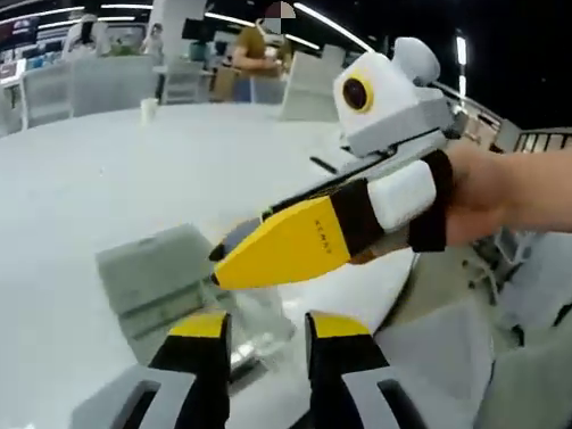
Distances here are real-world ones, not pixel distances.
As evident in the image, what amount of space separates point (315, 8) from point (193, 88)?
3.148m

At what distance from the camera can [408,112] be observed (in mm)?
124

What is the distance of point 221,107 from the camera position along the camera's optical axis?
1.127 metres

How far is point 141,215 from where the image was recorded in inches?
14.93

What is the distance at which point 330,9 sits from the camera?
3.419m

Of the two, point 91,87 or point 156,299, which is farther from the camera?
point 91,87

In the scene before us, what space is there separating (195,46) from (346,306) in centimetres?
425.9

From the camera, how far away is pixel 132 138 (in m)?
0.618

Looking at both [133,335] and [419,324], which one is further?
[419,324]

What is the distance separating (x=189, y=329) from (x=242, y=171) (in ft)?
1.810

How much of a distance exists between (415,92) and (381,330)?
0.333 metres

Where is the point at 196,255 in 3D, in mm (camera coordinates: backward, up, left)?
(-330, -60, 129)

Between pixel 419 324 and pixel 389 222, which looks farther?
pixel 419 324

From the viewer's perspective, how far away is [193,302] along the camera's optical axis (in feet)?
0.894

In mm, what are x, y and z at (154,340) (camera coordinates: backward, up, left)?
(-223, -150, 151)

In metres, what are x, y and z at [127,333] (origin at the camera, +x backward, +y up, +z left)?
(-0.200, -0.135, 0.171)

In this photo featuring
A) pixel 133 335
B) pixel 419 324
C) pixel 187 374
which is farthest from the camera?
pixel 419 324

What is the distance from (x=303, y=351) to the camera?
27.4cm

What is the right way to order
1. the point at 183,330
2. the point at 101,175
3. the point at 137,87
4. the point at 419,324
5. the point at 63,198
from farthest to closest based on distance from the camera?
the point at 137,87
the point at 101,175
the point at 63,198
the point at 419,324
the point at 183,330

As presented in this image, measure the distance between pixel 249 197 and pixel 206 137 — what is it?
0.361 metres

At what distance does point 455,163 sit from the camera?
0.376 feet

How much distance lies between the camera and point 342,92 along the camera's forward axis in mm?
155

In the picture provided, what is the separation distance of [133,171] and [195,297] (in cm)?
38.0
